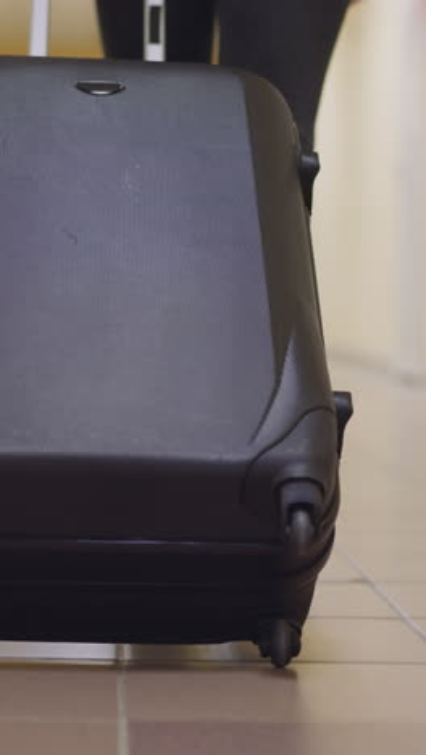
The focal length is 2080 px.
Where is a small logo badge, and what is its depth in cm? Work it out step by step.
Pixel: (100, 87)
Opposite edges: (76, 86), (125, 87)
Apparent size = √((125 - 76)² + (87 - 86)²) = 49 px
Real size ≈ 5.0 cm
Depth = focal length × real size / apparent size = 2080 × 5.0 / 49 = 212.2 cm
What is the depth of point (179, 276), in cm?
204.4
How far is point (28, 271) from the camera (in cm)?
203.9
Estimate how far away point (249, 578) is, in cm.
196.2
